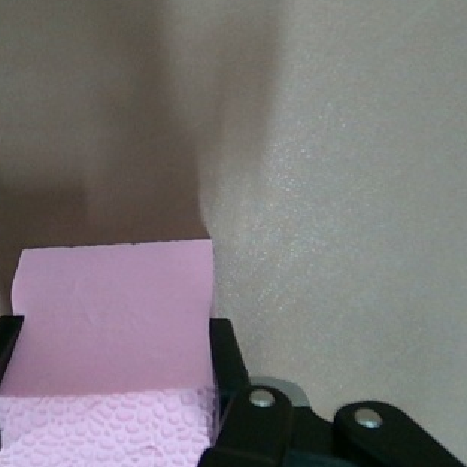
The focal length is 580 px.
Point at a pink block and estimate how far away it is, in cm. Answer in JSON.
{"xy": [106, 397], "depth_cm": 12.9}
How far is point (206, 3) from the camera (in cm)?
15.4
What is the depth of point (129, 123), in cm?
16.7
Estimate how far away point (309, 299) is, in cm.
18.8
